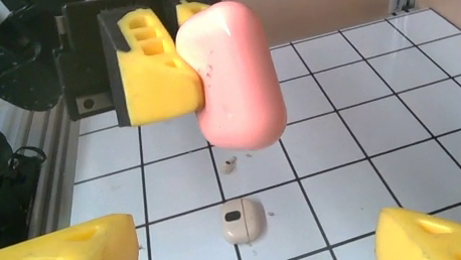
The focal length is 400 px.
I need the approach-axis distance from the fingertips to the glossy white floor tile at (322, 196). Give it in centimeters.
Depth-wise, along the approach, the glossy white floor tile at (322, 196) lies in front of the fingers by 31.6 cm.
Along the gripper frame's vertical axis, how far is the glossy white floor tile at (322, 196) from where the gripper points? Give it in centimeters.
The gripper's vertical error to the glossy white floor tile at (322, 196), expressed in its own frame, is 27.4 cm down.
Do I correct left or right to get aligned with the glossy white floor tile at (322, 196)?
The glossy white floor tile at (322, 196) is positioned to the gripper's right.
